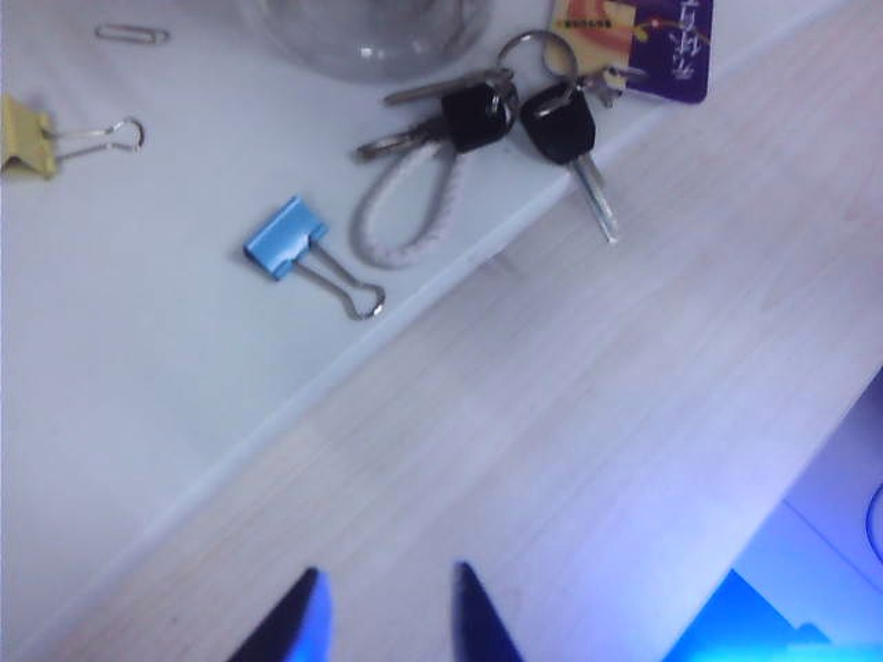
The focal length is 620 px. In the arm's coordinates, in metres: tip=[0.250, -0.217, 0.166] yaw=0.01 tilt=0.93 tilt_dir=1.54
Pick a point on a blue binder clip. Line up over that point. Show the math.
Blue binder clip: pixel (283, 239)
Going straight down, the gripper lands at: (399, 603)
Error right in the image ≈ -0.045 m
Error up in the image ≈ 0.110 m
Image right, in the arm's axes = (cos(yaw), sin(yaw)) = (cos(0.01), sin(0.01)) = (1.000, 0.010)
Image up, in the arm's axes = (-sin(yaw), cos(yaw)) = (-0.010, 1.000)
Move = error right × image right + error up × image up = -0.045 × (1.000, 0.010) + 0.110 × (-0.010, 1.000) = (-0.046, 0.110) m
Goal = tip + move = (0.250, -0.217) + (-0.046, 0.110) = (0.204, -0.107) m
Length of the move = √((-0.046)² + 0.110²) = 0.119 m
Lined up before the move (within 0.02 m)? 0.119 ≥ 0.02, so no
